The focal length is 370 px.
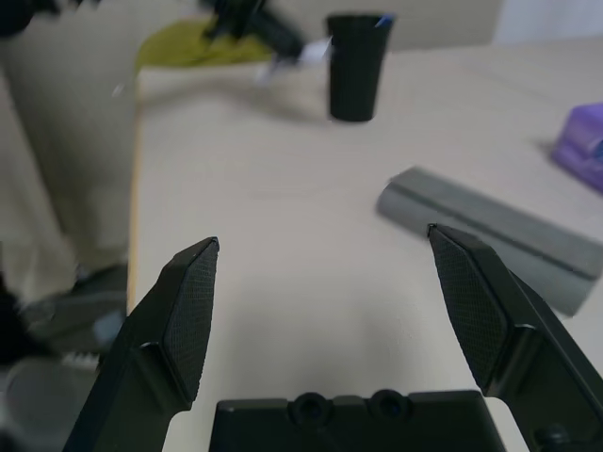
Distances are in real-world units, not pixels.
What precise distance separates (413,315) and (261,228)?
0.138 metres

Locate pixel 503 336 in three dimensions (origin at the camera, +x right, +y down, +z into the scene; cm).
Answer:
(4.4, 2.4, 7.8)

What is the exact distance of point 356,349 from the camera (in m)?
0.216

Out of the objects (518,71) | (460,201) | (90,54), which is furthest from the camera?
(90,54)

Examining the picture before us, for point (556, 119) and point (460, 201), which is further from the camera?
point (556, 119)

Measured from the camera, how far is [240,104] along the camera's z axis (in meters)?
0.540

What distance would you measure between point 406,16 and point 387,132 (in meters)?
1.011

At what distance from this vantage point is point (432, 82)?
24.72 inches

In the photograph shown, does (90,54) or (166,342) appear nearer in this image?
(166,342)

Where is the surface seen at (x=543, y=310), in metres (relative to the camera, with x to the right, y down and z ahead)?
(0.052, 0.018, 0.079)

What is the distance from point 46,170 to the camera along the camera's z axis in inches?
45.61

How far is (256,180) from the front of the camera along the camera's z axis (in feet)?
1.221

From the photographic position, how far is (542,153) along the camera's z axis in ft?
1.375

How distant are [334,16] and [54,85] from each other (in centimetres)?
94.5

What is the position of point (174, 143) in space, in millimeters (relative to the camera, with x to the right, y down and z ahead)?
(-146, -96, 436)

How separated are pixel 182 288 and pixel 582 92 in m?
0.730

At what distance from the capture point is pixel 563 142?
381mm

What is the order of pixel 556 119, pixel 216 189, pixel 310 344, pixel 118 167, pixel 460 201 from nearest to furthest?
1. pixel 310 344
2. pixel 460 201
3. pixel 216 189
4. pixel 556 119
5. pixel 118 167

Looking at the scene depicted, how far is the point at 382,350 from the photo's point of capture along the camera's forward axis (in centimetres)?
21.6

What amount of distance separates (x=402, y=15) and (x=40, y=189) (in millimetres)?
1282

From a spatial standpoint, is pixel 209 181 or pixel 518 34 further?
pixel 518 34

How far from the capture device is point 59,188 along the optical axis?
1.203m
